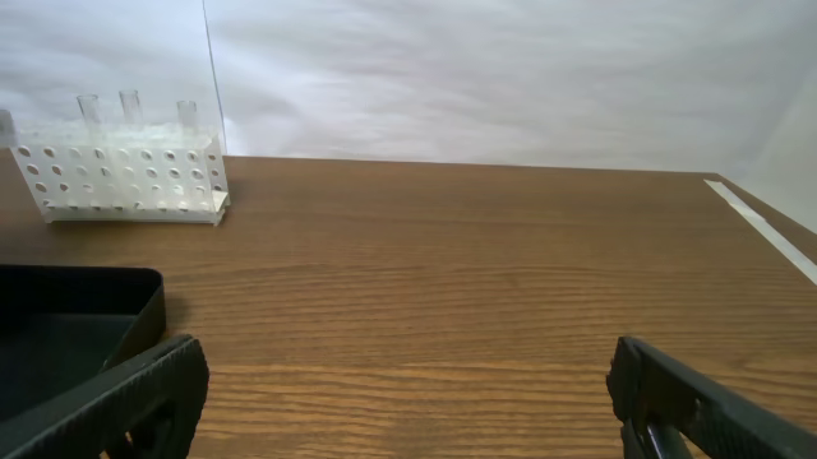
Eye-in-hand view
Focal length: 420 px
Operator: Relative to the TCP, is the white perforated rack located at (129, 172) off to the right?
Robot: no
Operator: Robot self-check: advance 60 centimetres in gripper direction; still short of the white perforated rack?
Robot: no
